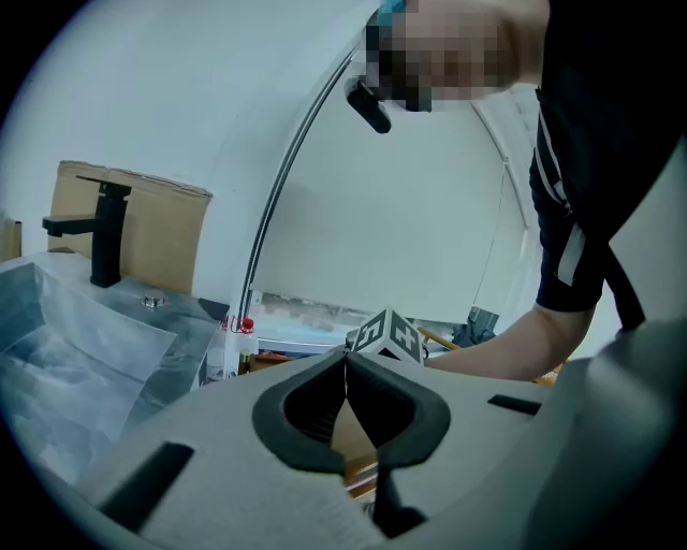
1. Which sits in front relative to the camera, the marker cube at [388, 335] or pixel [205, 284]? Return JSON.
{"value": "marker cube at [388, 335]"}
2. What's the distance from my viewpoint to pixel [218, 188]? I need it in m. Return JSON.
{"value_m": 0.244}
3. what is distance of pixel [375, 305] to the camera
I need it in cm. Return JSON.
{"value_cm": 75.5}
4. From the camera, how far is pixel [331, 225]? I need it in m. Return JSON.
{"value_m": 0.580}
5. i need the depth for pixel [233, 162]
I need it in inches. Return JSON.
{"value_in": 9.5}
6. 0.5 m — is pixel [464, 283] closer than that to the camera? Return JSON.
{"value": false}
